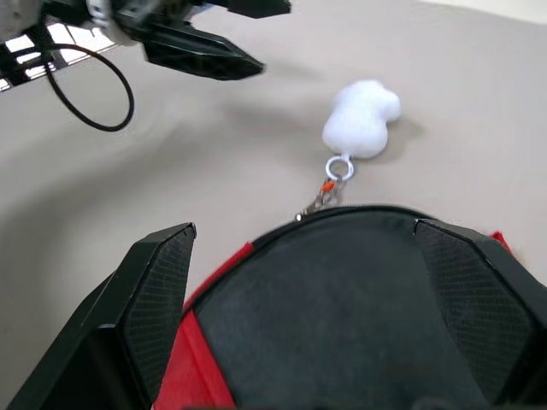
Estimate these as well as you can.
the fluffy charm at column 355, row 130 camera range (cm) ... 26.9
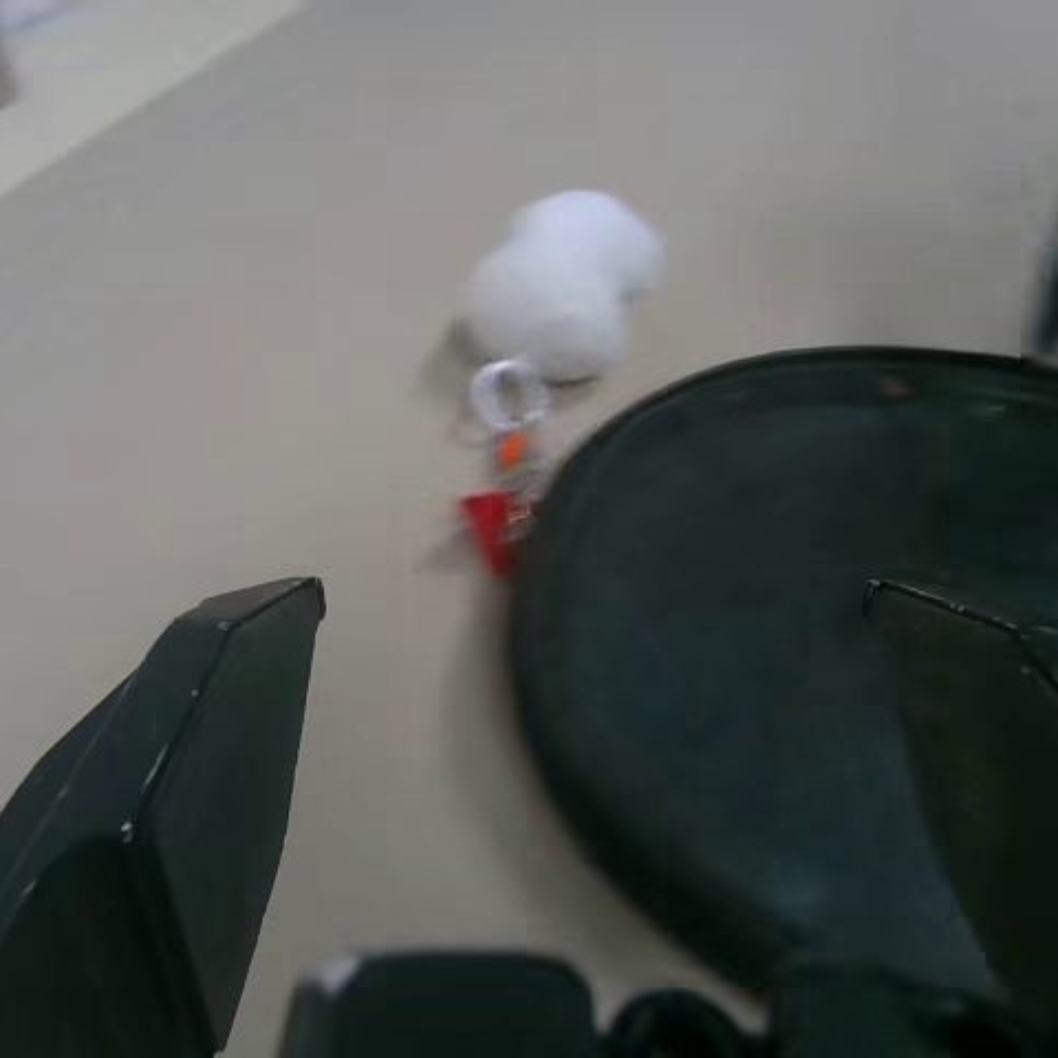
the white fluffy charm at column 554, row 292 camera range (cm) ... 26.7
